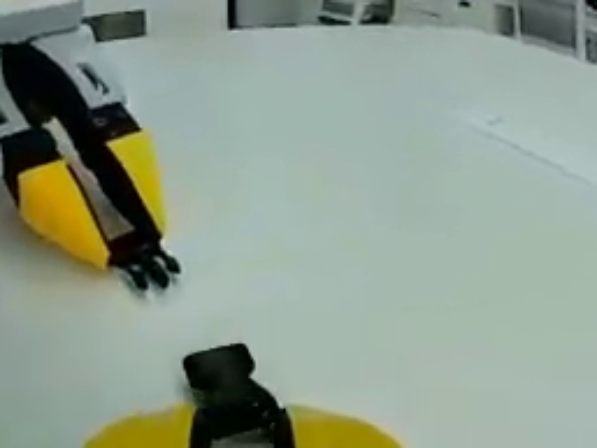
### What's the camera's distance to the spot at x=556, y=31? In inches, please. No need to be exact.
Close to 77 in.

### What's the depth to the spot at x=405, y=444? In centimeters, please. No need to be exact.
Somewhere near 13 cm.

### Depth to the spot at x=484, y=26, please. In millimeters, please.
I'd say 2362 mm.

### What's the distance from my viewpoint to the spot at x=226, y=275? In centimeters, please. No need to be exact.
The depth is 19 cm.

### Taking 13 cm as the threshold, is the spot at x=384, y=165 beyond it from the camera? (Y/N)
Y

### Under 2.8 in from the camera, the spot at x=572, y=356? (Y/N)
N

